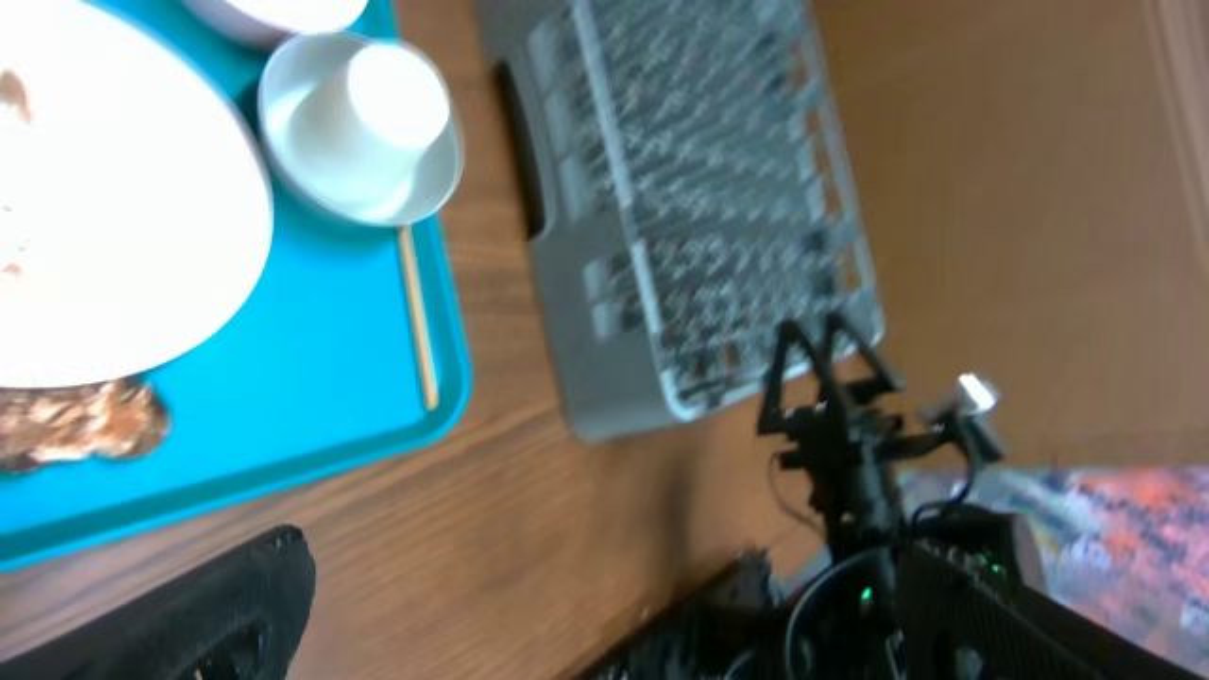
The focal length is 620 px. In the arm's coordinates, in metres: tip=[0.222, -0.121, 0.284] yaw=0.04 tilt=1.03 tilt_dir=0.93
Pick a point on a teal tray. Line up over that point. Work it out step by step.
Teal tray: pixel (291, 395)
Where the gripper would land: (162, 522)
Error right in the image ≈ 0.054 m
Error up in the image ≈ 0.069 m
Image right, in the arm's axes = (cos(yaw), sin(yaw)) = (cos(0.04), sin(0.04)) = (0.999, 0.040)
Image up, in the arm's axes = (-sin(yaw), cos(yaw)) = (-0.040, 0.999)
Move = error right · image right + error up · image up = 0.054 · (0.999, 0.040) + 0.069 · (-0.040, 0.999) = (0.051, 0.071) m
Goal = tip + move = (0.222, -0.121) + (0.051, 0.071) = (0.273, -0.050) m
Distance to move = √(0.051² + 0.071²) = 0.087 m
Lined up already (within 0.02 m)? 0.087 ≥ 0.02, so no
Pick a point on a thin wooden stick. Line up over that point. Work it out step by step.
Thin wooden stick: pixel (429, 376)
Where the gripper would land: (162, 522)
Error right in the image ≈ 0.137 m
Error up in the image ≈ 0.094 m
Image right, in the arm's axes = (cos(yaw), sin(yaw)) = (cos(0.04), sin(0.04)) = (0.999, 0.040)
Image up, in the arm's axes = (-sin(yaw), cos(yaw)) = (-0.040, 0.999)
Move = error right · image right + error up · image up = 0.137 · (0.999, 0.040) + 0.094 · (-0.040, 0.999) = (0.133, 0.099) m
Goal = tip + move = (0.222, -0.121) + (0.133, 0.099) = (0.355, -0.022) m
Distance to move = √(0.133² + 0.099²) = 0.166 m
Lined up already (within 0.02 m)? 0.166 ≥ 0.02, so no
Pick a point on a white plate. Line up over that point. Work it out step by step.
White plate: pixel (140, 210)
Where the gripper would land: (162, 522)
Error right in the image ≈ -0.033 m
Error up in the image ≈ 0.149 m
Image right, in the arm's axes = (cos(yaw), sin(yaw)) = (cos(0.04), sin(0.04)) = (0.999, 0.040)
Image up, in the arm's axes = (-sin(yaw), cos(yaw)) = (-0.040, 0.999)
Move = error right · image right + error up · image up = -0.033 · (0.999, 0.040) + 0.149 · (-0.040, 0.999) = (-0.039, 0.148) m
Goal = tip + move = (0.222, -0.121) + (-0.039, 0.148) = (0.183, 0.027) m
Distance to move = √((-0.039)² + 0.148²) = 0.153 m
Lined up already (within 0.02 m)? 0.153 ≥ 0.02, so no
